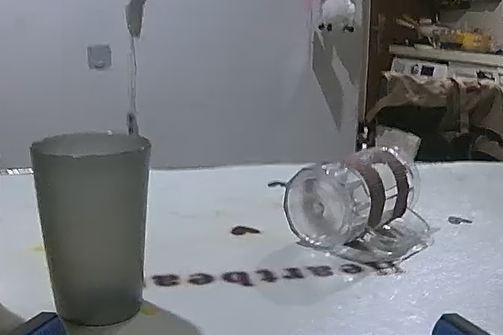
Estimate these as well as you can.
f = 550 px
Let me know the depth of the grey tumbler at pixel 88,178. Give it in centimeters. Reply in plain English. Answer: In this image, the depth of the grey tumbler at pixel 88,178 is roughly 30cm.
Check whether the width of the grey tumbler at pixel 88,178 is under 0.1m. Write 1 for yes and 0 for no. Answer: 1
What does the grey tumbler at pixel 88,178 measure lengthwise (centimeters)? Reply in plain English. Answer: The longest visible dimension of the grey tumbler at pixel 88,178 is 12cm.
